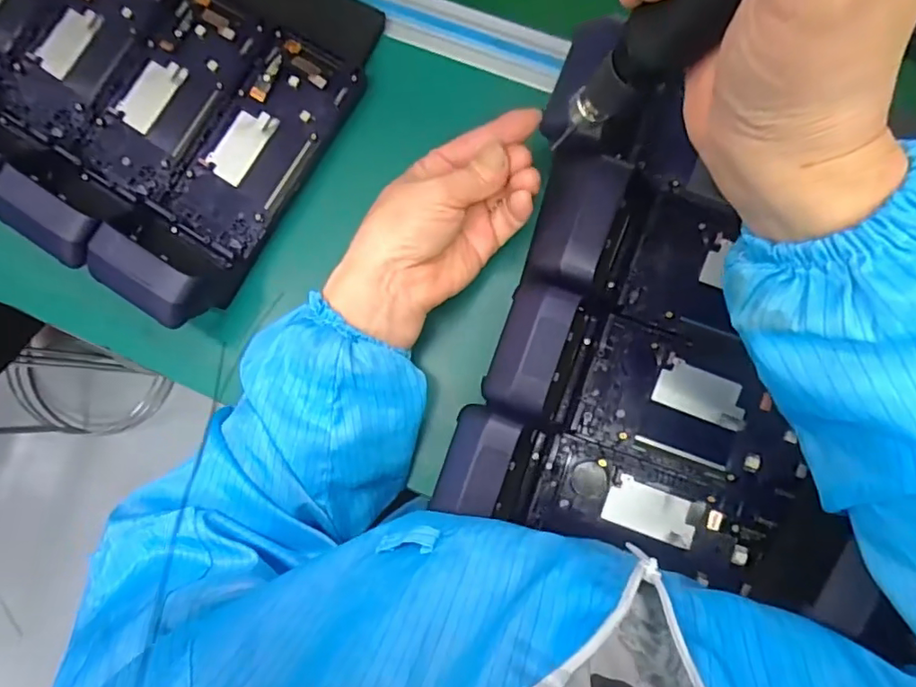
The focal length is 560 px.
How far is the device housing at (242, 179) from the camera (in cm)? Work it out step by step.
Opposite edges: (310, 42), (140, 310)
Physical span ≈ 21.5 cm
Span in the image = √((310 - 140)² + (310 - 42)²) = 317 px
Distance from the camera = focal length · physical span / span in the image = 560 · 21.5 / 317 = 38.0 cm
